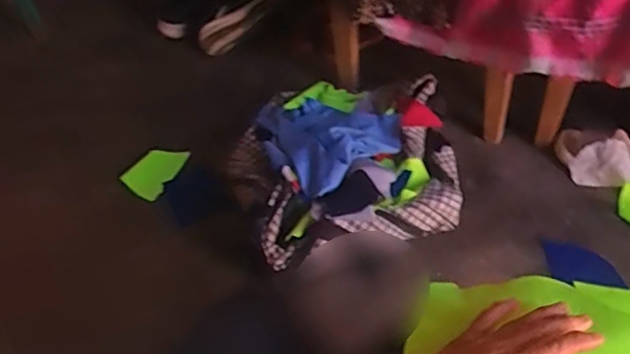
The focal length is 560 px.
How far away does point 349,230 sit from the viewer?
1.012 meters

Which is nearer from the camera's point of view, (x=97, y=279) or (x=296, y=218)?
(x=296, y=218)

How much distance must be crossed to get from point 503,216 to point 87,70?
3.739ft

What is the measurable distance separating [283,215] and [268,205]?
0.104 feet

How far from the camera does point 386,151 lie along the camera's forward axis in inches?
43.88

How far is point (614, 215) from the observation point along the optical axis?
1.031m

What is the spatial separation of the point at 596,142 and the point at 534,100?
14.7 centimetres

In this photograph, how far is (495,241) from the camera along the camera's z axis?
102.9 cm

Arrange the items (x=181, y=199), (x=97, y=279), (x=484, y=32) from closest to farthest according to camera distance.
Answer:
(x=484, y=32), (x=181, y=199), (x=97, y=279)

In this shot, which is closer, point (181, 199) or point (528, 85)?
point (528, 85)

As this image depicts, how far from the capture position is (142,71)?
1547 millimetres

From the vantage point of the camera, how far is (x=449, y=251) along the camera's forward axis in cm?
103.7

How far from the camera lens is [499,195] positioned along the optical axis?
3.548ft

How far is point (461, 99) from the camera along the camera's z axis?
4.172 feet

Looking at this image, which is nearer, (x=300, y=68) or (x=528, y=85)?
(x=528, y=85)

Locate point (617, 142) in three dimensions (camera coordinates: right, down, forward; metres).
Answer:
(0.594, -0.068, 1.057)

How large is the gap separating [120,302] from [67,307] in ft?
0.544

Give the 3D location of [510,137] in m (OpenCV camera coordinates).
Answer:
(0.407, -0.083, 1.141)

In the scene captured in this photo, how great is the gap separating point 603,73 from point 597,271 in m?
0.357

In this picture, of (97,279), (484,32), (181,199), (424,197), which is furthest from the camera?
(97,279)

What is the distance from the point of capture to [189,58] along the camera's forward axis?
58.16 inches

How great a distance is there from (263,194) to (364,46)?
1.744 feet

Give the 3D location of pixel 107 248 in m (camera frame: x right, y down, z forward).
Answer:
(-0.499, 0.177, 1.413)
